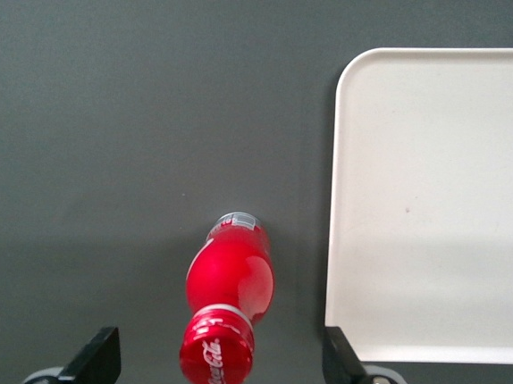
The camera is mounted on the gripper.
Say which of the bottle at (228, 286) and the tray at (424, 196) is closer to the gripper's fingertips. the bottle
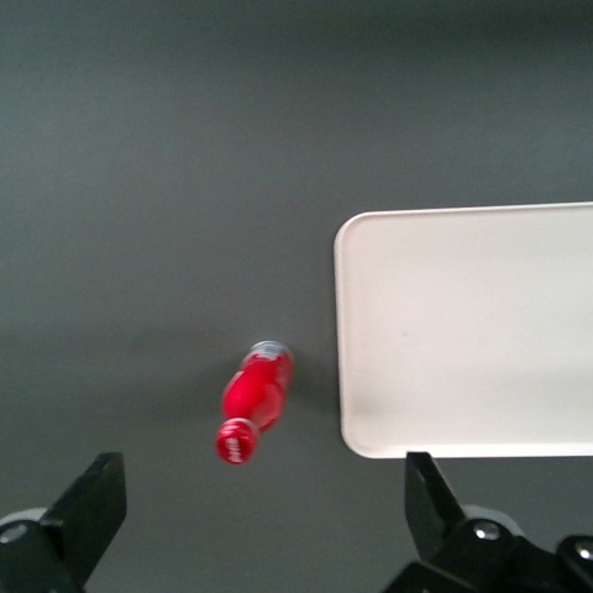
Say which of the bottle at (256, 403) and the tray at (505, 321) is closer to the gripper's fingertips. the bottle
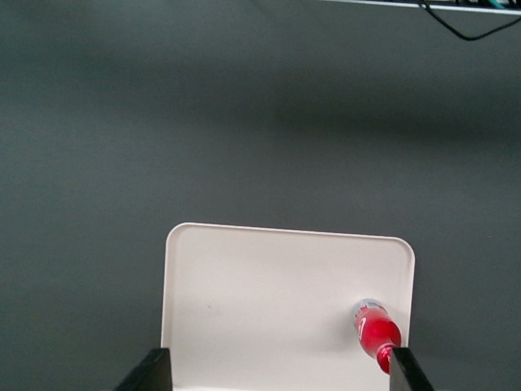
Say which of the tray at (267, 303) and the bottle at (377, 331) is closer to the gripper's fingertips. the bottle
